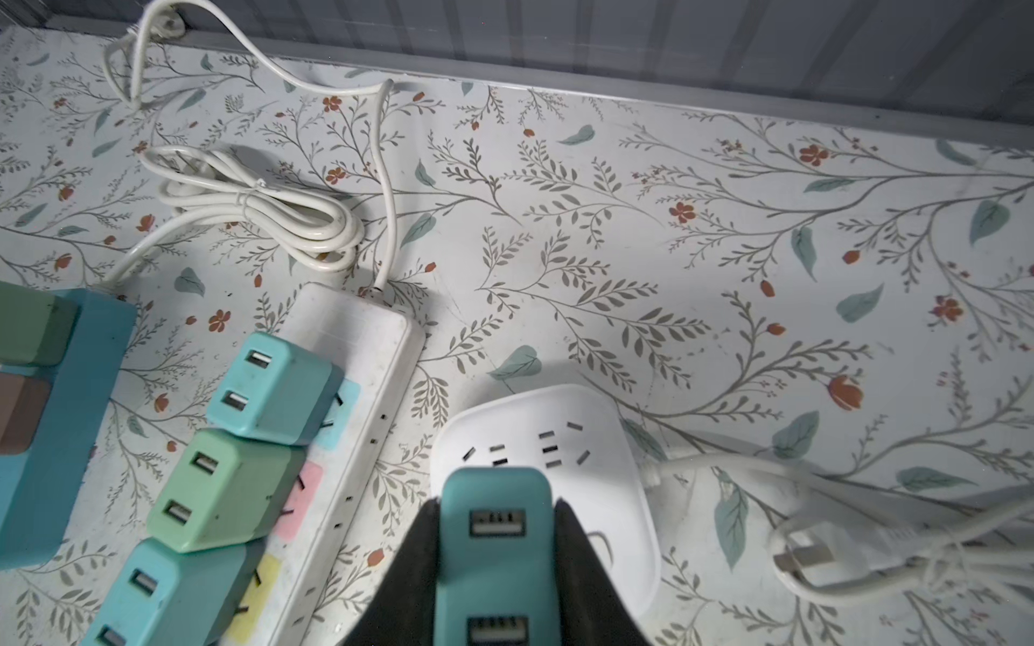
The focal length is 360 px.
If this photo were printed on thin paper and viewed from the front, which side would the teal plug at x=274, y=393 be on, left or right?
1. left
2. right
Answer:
1
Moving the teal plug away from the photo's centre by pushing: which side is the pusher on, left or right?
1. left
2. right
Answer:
2
